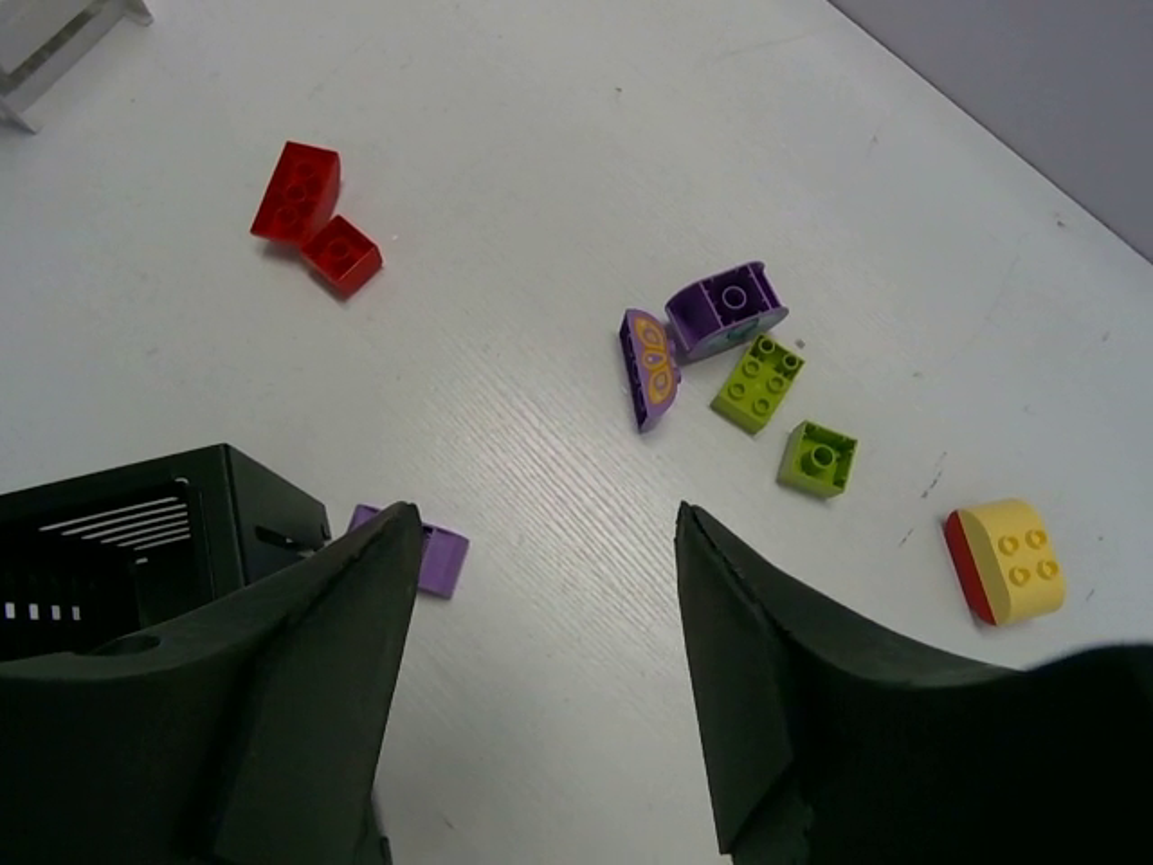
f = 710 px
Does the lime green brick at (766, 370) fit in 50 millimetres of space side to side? Yes
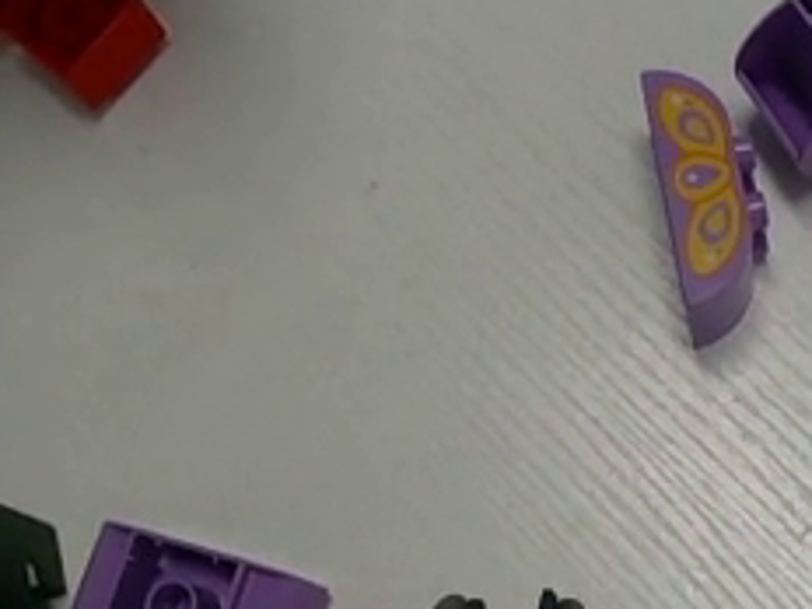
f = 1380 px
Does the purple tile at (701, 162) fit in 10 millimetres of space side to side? No
